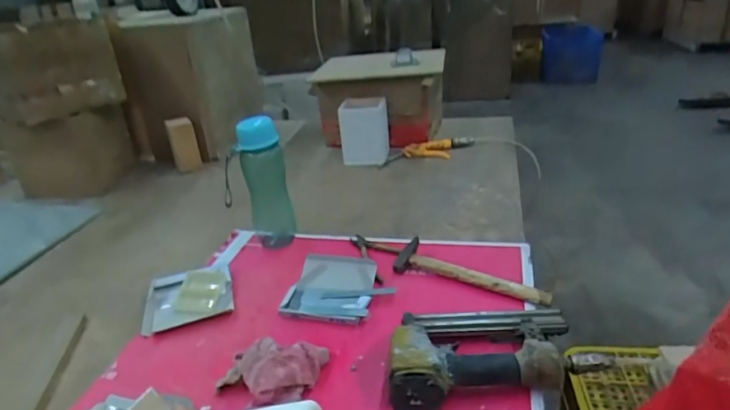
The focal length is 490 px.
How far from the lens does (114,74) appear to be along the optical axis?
1.198 m

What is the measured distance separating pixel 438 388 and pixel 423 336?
8.1 centimetres

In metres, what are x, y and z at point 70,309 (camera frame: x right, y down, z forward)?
(-0.484, 0.173, 0.799)

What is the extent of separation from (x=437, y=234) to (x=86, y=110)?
34.39 inches

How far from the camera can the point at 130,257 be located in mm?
914

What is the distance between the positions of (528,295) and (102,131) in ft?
3.581

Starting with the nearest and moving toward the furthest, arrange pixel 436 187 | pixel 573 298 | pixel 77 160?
pixel 436 187 < pixel 77 160 < pixel 573 298

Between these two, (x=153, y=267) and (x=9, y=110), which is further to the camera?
(x=9, y=110)

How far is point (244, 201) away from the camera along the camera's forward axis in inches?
40.23

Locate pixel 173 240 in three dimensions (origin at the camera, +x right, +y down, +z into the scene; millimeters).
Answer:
(-380, 71, 964)

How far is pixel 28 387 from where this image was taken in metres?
0.660

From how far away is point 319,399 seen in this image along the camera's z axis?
23.04 inches

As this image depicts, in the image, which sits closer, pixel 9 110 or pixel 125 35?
pixel 9 110

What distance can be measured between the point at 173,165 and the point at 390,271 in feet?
2.740

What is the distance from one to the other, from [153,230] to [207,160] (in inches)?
16.21

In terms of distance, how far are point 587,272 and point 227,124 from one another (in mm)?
1359

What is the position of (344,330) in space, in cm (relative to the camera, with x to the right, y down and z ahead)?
(-2.9, 17.8, 68.8)

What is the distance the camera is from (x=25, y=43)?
0.991 m

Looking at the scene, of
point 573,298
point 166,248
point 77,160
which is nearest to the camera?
point 166,248

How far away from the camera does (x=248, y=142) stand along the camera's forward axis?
2.690 feet

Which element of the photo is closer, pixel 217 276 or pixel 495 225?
pixel 217 276

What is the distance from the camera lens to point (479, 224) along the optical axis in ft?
3.026

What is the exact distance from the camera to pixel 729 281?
5.881ft
